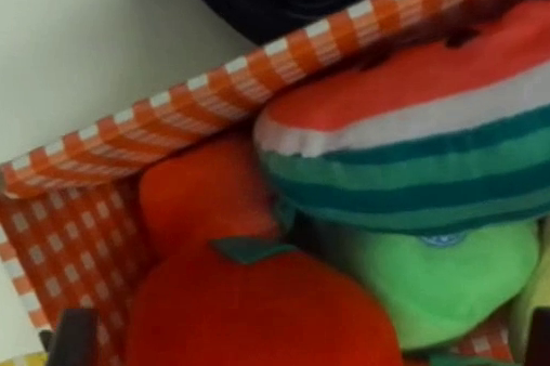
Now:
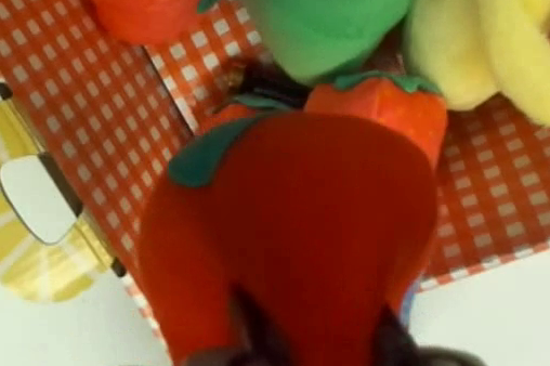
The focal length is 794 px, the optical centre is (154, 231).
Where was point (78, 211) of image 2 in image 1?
out of view
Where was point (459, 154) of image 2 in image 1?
out of view
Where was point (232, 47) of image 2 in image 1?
hidden
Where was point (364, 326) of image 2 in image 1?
on the gripper
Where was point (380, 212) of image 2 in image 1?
out of view
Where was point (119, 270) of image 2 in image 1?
out of view
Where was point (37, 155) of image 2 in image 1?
out of view
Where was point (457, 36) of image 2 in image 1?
out of view
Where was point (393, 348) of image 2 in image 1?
on the gripper
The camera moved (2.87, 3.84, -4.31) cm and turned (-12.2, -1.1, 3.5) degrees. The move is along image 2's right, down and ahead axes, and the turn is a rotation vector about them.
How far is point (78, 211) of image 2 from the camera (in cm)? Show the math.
Match in image 1: out of view, so can't triangulate
Depth ≈ 28.2 cm
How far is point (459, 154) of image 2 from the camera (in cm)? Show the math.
Match in image 1: out of view, so can't triangulate
Depth ≈ 30.7 cm
